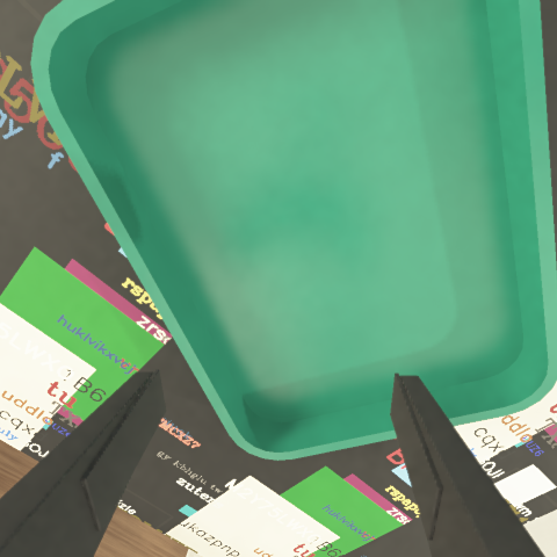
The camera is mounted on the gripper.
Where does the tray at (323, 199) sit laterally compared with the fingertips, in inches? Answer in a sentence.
The TCP must translate sideways to align with the tray at (323, 199), by 0.6 inches right.
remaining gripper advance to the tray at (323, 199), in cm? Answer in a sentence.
For the fingertips to be even with the tray at (323, 199), the arm must advance 5.6 centimetres.
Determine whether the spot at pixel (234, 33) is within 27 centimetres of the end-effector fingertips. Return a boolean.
true
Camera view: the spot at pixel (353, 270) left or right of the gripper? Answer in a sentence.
To center on the spot at pixel (353, 270), the arm must translate right.
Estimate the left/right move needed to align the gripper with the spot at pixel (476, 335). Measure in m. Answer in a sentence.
With respect to the gripper tips, the lateral displacement of the spot at pixel (476, 335) is 0.091 metres right.
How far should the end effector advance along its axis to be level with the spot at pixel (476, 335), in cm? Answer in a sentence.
Ignoring sideways offset, the spot at pixel (476, 335) is ahead of the fingertips along the gripper's axis by 5.8 centimetres.
